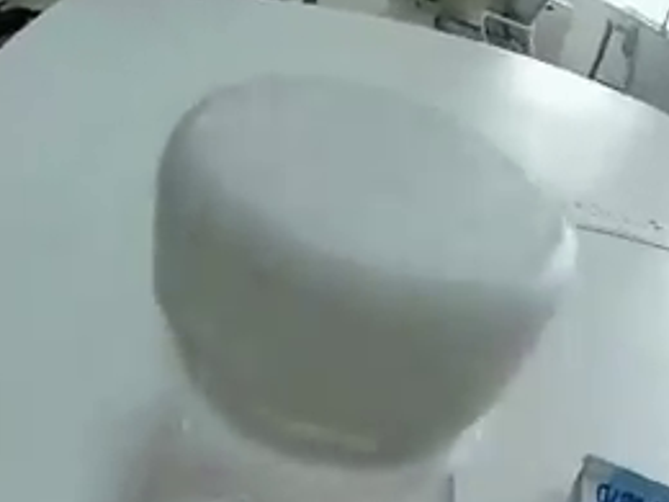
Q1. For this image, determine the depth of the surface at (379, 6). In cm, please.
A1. Around 305.6 cm.

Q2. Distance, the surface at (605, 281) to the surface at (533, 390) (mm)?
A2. Around 161 mm.

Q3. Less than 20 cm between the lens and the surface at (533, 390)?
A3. No.

